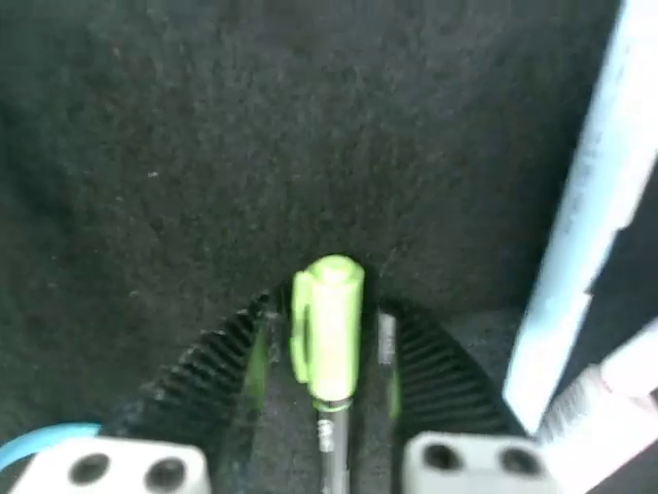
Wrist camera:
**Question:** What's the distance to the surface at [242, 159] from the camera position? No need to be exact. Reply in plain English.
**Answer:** In camera coordinates, the surface at [242, 159] has a depth of 0.11 m.

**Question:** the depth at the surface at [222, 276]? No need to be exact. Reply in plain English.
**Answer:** The camera's distance to the surface at [222, 276] comes out to 0.12 m.

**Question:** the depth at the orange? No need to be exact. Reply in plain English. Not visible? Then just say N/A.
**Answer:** N/A

